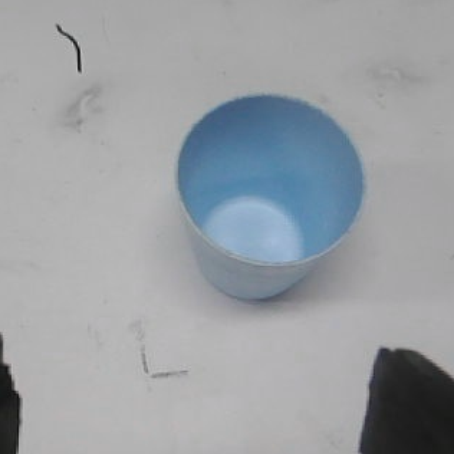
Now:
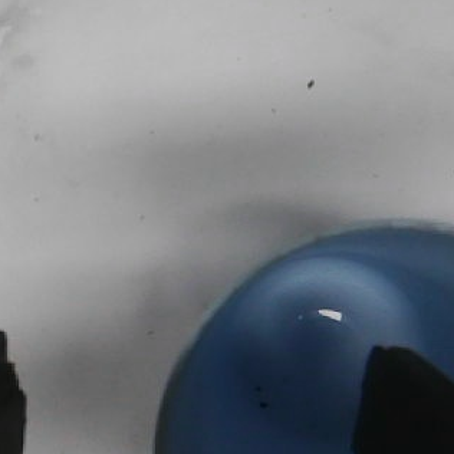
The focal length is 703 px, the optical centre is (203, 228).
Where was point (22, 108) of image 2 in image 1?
[95, 130]
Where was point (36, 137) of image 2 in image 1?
[101, 143]
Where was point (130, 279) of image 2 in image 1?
[147, 210]
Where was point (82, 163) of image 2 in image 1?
[124, 155]
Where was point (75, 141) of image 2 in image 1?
[121, 145]
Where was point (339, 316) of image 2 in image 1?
[257, 228]
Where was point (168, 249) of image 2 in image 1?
[168, 196]
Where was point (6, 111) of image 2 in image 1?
[86, 131]
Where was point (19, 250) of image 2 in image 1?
[88, 196]
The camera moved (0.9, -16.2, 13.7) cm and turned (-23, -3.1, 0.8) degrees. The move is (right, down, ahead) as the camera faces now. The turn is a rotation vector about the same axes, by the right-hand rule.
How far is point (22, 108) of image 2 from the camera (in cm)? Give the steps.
In image 1: (95, 130)
Lens distortion: small
Corrected for the turn = (95, 130) rotated by (23, 3.1, -0.8) degrees = (117, -190)
Parallax in y = -190 - 108 = -298 px
Pixels from centre = -190 - 228 = -418 px
Depth = (focal length × move down - pixels from centre × move ahead) / parallax = (703 × (-16.2) - (-418) × 13.7) / (-298) = (-11388.6 - (-5726.6)) / (-298) = -5662 / (-298) = 19.0 cm
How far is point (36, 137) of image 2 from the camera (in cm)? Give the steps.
In image 1: (101, 143)
Lens distortion: small
Corrected for the turn = (101, 143) rotated by (23, 3.1, -0.8) degrees = (125, -173)
Parallax in y = -173 - 137 = -310 px
Pixels from centre = -173 - 228 = -401 px
Depth = (focal length × move down - pixels from centre × move ahead) / parallax = (703 × (-16.2) - (-401) × 13.7) / (-310) = (-11388.6 - (-5493.7)) / (-310) = -5894.9 / (-310) = 19.0 cm
